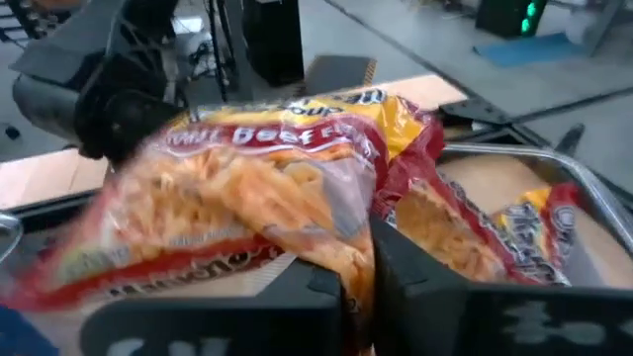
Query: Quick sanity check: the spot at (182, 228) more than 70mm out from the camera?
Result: Yes.
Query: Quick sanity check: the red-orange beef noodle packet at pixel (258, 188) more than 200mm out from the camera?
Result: No.
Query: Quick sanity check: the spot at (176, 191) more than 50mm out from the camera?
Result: Yes.
